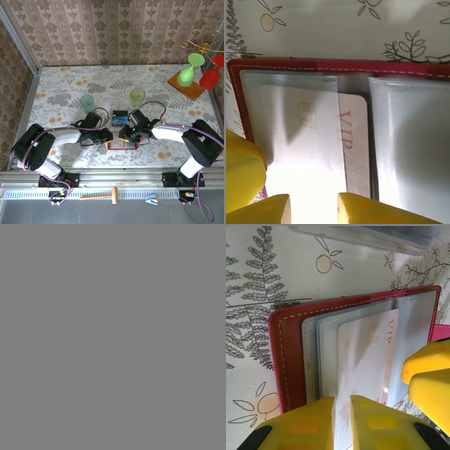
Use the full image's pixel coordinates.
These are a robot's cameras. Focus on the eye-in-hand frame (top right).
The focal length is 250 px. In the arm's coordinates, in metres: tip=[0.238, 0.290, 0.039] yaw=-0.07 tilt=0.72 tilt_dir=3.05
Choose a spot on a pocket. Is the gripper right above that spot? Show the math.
Pocket: at (309, 142)
Where the gripper would land: (344, 178)
Offset right in the picture ≈ -0.019 m
Offset up in the picture ≈ 0.012 m
Picture right, in the arm's axes = (cos(yaw), sin(yaw)) = (cos(-0.07), sin(-0.07)) = (0.998, -0.070)
Picture up, in the arm's axes = (-sin(yaw), cos(yaw)) = (0.070, 0.998)
Move = offset right × picture right + offset up × picture up = -0.019 × (0.998, -0.070) + 0.012 × (0.070, 0.998) = (-0.018, 0.013) m
New position = tip + move = (0.238, 0.290) + (-0.018, 0.013) = (0.220, 0.303) m
Length of the move = √((-0.018)² + 0.013²) = 0.022 m
Lined up (within 0.02 m)? 0.022 ≥ 0.02, so no
